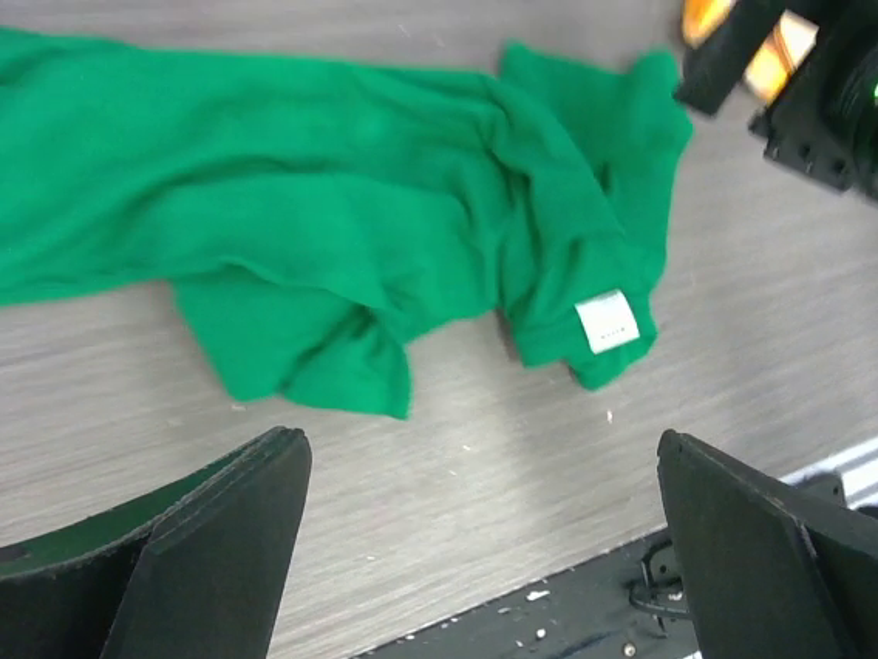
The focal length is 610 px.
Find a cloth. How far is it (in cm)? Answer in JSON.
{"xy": [331, 209], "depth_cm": 32.9}
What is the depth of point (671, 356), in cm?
46.1
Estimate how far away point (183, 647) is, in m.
0.09
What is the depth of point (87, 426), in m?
0.33
